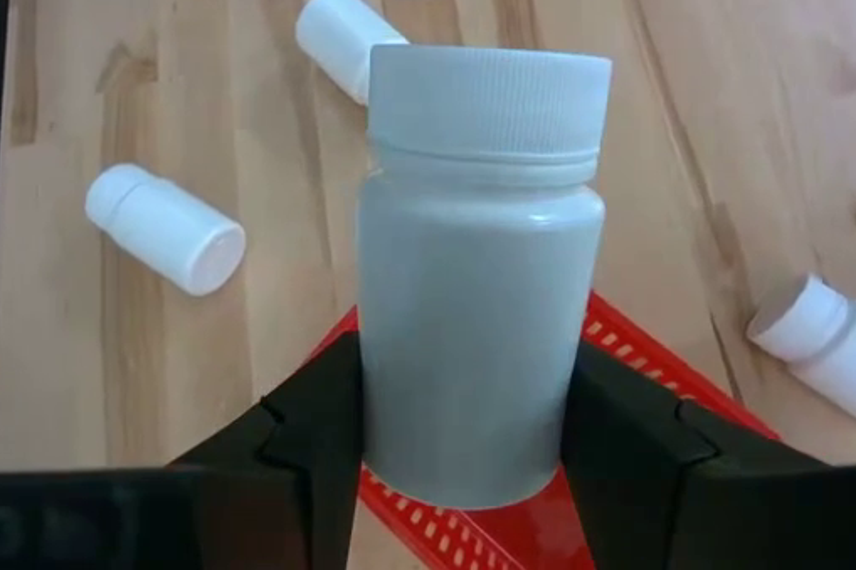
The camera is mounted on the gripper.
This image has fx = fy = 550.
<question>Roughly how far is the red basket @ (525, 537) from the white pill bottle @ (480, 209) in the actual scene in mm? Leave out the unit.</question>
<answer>208</answer>
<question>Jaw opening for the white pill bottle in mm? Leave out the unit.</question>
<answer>35</answer>
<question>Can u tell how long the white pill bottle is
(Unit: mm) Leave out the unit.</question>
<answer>67</answer>
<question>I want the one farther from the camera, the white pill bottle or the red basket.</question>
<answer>red basket</answer>
